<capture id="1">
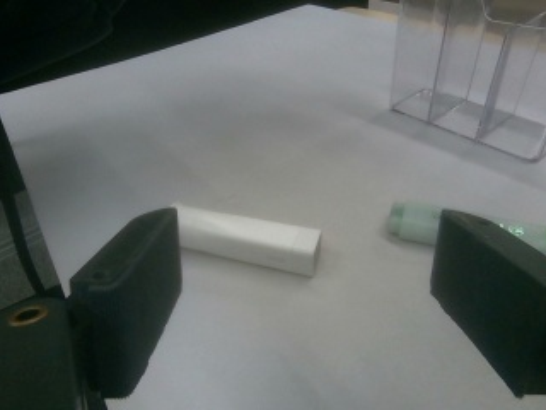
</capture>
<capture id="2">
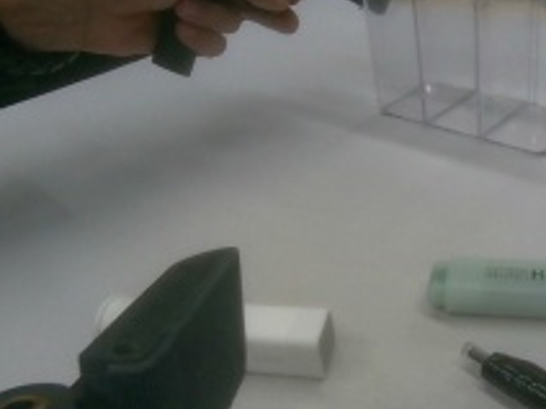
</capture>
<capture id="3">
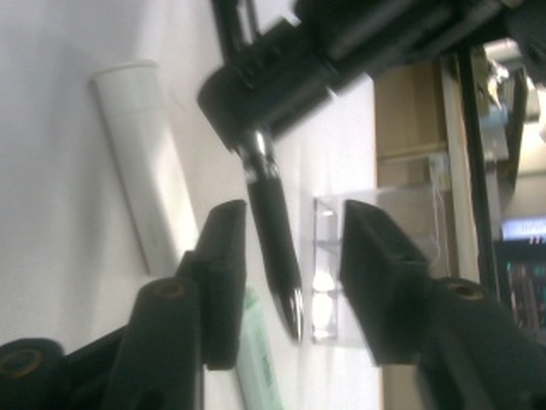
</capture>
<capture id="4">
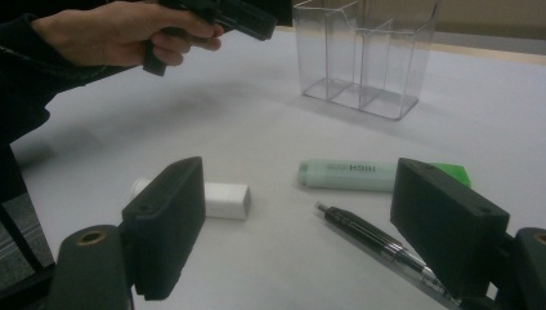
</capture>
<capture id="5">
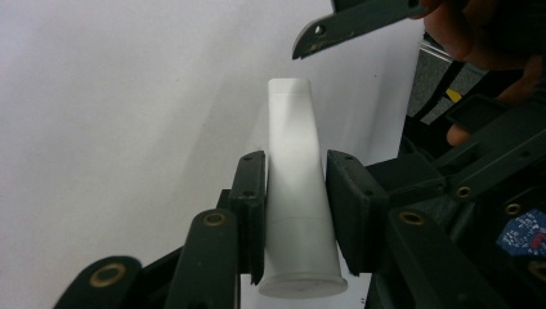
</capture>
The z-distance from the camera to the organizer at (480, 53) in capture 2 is 29.0 cm.
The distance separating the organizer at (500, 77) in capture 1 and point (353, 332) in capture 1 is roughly 19.8 cm.
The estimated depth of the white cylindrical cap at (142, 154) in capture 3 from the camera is 14.7 cm.
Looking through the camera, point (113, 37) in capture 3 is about 16.2 cm away.
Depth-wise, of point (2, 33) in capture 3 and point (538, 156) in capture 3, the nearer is point (2, 33) in capture 3.
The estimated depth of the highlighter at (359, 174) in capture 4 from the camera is 21.2 cm.
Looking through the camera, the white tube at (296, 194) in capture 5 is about 7.8 cm away.
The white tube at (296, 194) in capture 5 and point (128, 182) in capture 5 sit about 11.2 cm from each other.
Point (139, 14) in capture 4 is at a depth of 28.8 cm.
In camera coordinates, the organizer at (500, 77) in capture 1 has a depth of 24.7 cm.
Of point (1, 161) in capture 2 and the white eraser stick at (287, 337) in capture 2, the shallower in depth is the white eraser stick at (287, 337) in capture 2.
